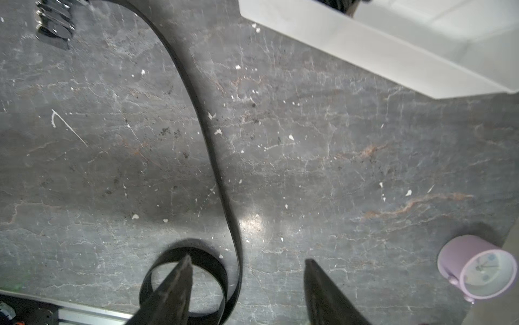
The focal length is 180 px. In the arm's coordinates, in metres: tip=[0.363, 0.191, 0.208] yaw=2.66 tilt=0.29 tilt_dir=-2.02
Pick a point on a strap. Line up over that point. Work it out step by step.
Strap: at (202, 259)
Spot straight below the gripper: (254, 173)
Error right in the picture ≈ -0.087 m
Error up in the picture ≈ -0.138 m
Picture right, in the arm's axes = (cos(yaw), sin(yaw)) = (cos(2.66), sin(2.66)) = (-0.886, 0.463)
Picture up, in the arm's axes = (-sin(yaw), cos(yaw)) = (-0.463, -0.886)
Move = error right * picture right + error up * picture up = -0.087 * (-0.886, 0.463) + (-0.138) * (-0.463, -0.886) = (0.141, 0.082) m
Goal = tip + move = (0.363, 0.191) + (0.141, 0.082) = (0.504, 0.273) m
Length of the move = sqrt(0.141^2 + 0.082^2) = 0.163 m
Lined up to begin with (within 0.02 m)? 0.163 >= 0.02, so no
